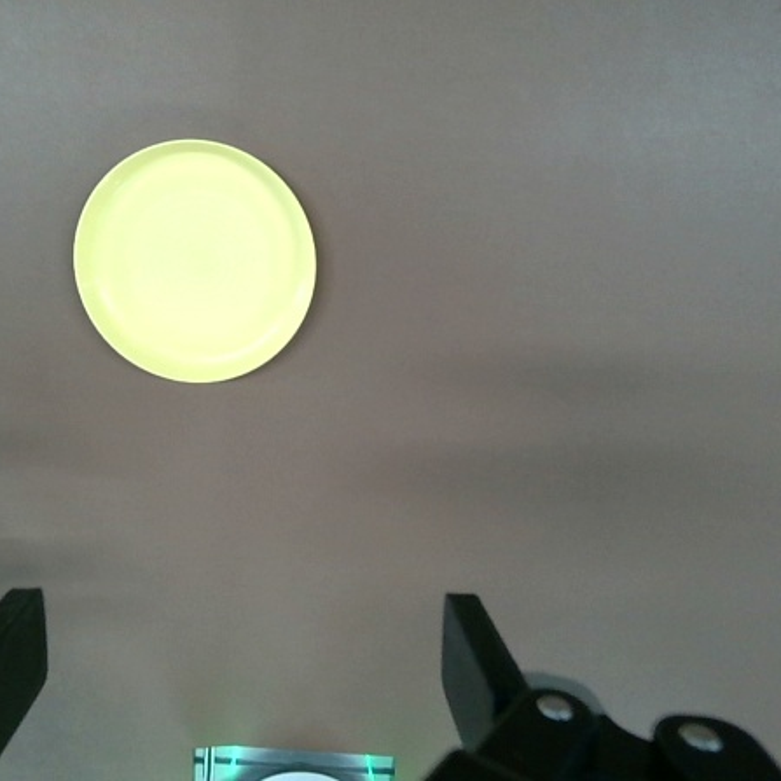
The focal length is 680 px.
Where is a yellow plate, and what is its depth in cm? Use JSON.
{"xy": [193, 238], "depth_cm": 52.6}
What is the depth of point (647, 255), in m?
0.528
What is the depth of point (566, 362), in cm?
54.8
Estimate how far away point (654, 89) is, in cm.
49.9
